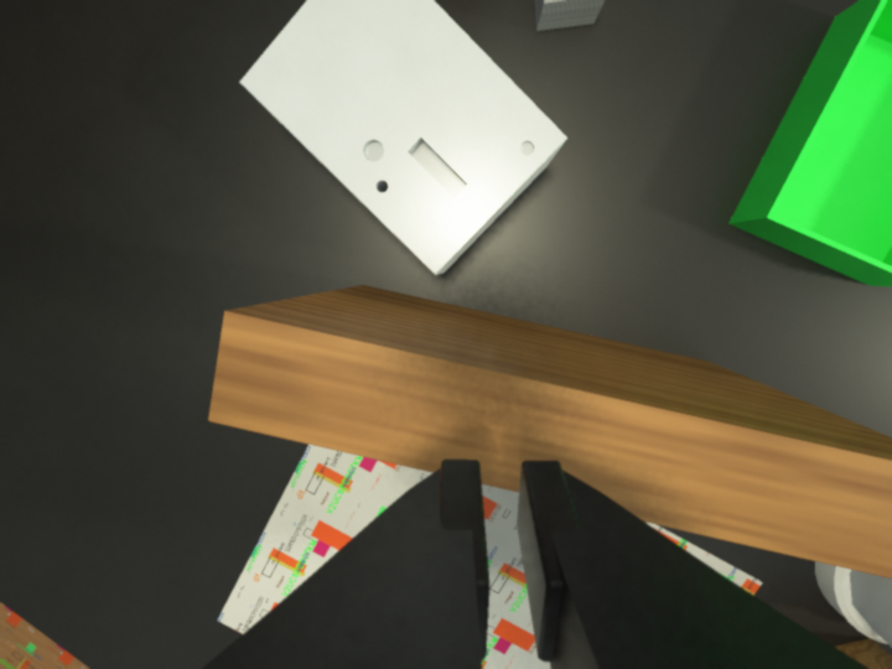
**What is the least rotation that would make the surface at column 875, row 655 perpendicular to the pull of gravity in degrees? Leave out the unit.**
90

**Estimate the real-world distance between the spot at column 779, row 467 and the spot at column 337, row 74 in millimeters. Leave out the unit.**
226

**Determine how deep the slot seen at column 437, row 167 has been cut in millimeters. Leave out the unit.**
10

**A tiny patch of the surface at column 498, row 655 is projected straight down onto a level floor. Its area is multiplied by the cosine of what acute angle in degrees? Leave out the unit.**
0

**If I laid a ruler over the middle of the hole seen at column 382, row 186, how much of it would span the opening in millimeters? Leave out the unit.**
6

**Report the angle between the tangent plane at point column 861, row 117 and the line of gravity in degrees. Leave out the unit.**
90

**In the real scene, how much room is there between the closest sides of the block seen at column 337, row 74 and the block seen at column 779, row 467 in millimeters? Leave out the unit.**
18

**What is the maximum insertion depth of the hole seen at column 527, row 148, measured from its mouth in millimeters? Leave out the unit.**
3

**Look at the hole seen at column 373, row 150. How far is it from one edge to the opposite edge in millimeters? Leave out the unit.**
10

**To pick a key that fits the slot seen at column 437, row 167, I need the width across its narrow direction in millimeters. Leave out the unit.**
9

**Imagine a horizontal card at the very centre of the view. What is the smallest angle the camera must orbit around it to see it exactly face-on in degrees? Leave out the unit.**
9

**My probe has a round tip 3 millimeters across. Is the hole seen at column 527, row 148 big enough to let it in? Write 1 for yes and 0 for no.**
1

